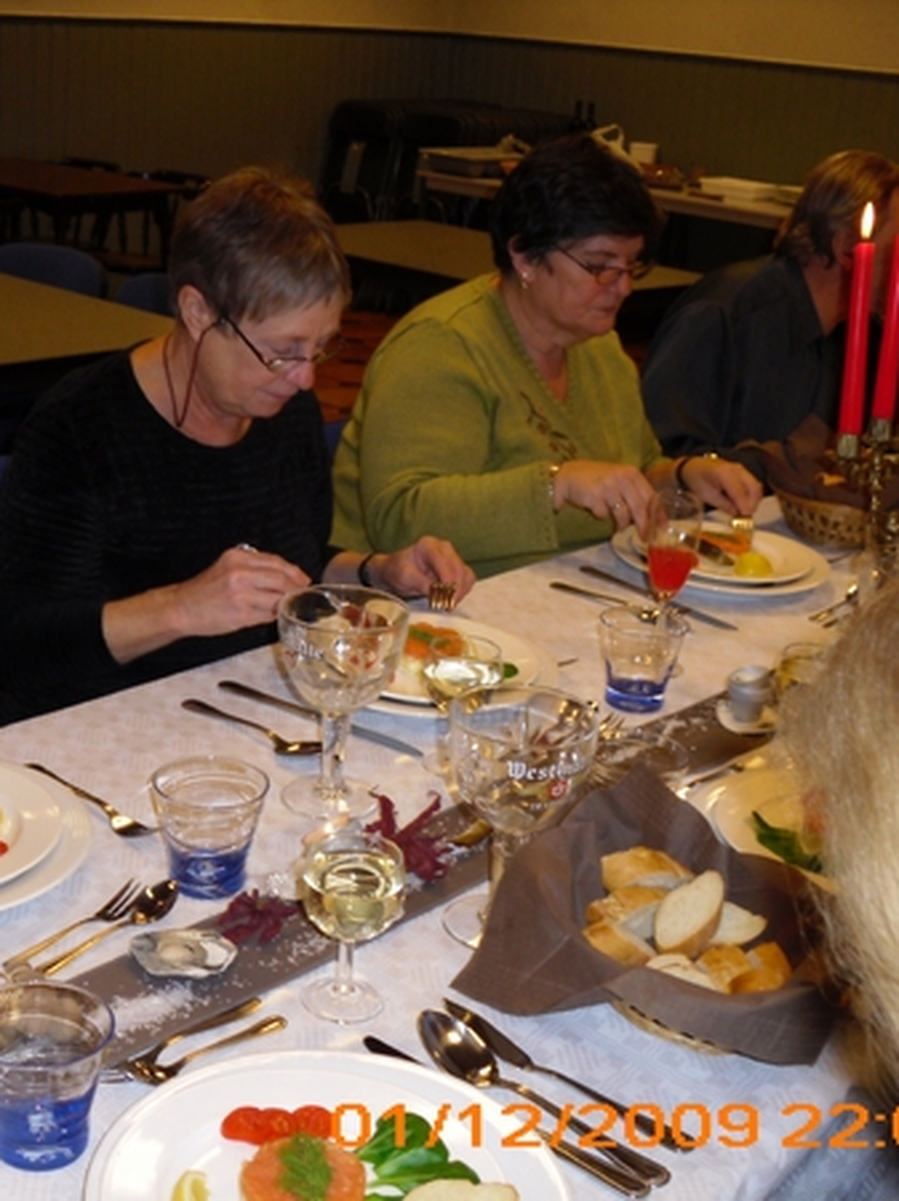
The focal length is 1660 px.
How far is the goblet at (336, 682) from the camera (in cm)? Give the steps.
Edge pixels: (343, 584), (343, 815)
Real size ≈ 19.4 cm
Size in pixels = 815 - 584 = 231 px
Distance = focal length · real size / size in pixels = 1660 · 19.4 / 231 = 139.4 cm
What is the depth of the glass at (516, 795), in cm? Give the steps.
Edge pixels: (480, 689), (475, 946)
Real size ≈ 19.1 cm
Size in pixels = √((480 - 475)² + (946 - 689)²) = 257 px
Distance = focal length · real size / size in pixels = 1660 · 19.1 / 257 = 123.4 cm
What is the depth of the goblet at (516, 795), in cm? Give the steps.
Edge pixels: (479, 690), (474, 948)
Real size ≈ 19.2 cm
Size in pixels = √((479 - 474)² + (948 - 690)²) = 258 px
Distance = focal length · real size / size in pixels = 1660 · 19.2 / 258 = 123.5 cm
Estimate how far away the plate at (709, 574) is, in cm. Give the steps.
Edge pixels: (621, 562), (829, 563)
Real size ≈ 25.7 cm
Size in pixels = √((829 - 621)² + (563 - 562)²) = 208 px
Distance = focal length · real size / size in pixels = 1660 · 25.7 / 208 = 205.1 cm
